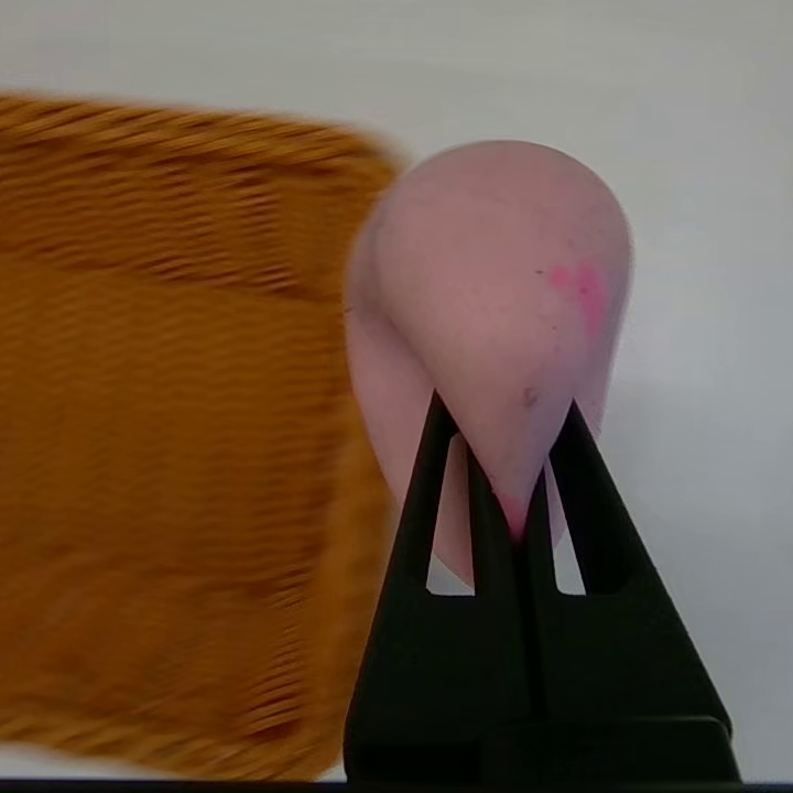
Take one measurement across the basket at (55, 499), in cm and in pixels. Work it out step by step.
True span ~ 19.6 cm
Opposite edges: (15, 740), (70, 102)
Span in the image = sqrt((70 - 15)**2 + (740 - 102)**2) = 640 px
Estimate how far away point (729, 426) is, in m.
0.28
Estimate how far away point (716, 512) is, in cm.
27.6
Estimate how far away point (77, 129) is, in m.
0.22
